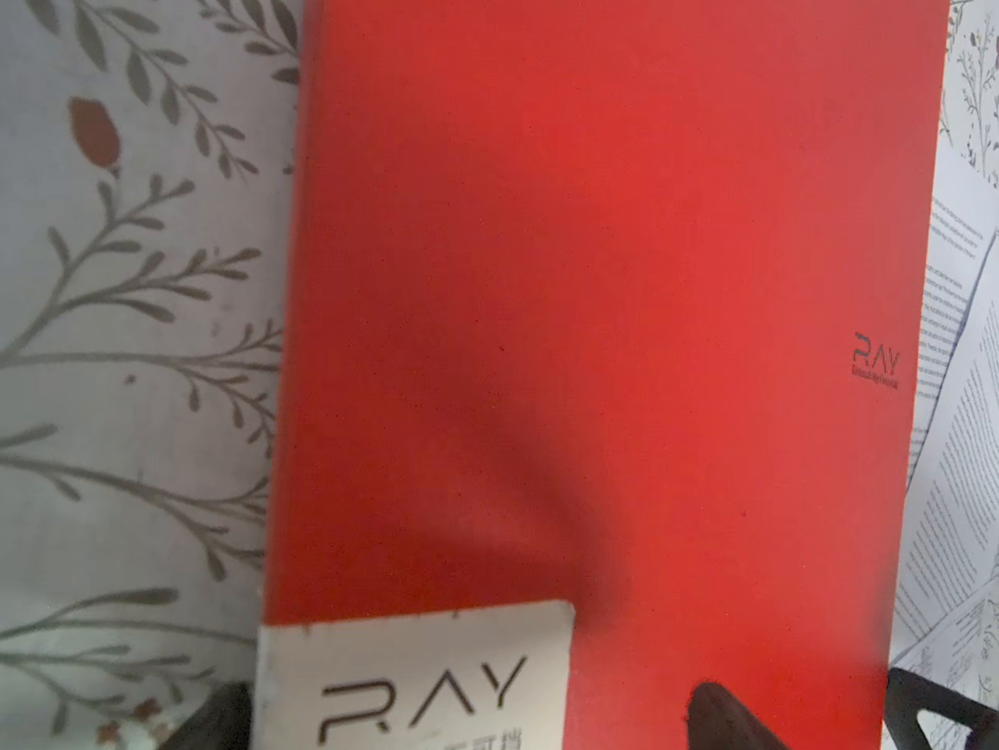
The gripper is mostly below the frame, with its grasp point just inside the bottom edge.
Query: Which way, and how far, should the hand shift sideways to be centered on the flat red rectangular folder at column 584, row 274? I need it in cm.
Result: right: 2.2
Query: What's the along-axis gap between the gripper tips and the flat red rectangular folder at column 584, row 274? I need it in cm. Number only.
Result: 4.3
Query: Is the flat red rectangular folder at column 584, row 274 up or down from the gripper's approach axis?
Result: up
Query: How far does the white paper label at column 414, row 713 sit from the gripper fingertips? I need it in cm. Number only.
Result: 1.3
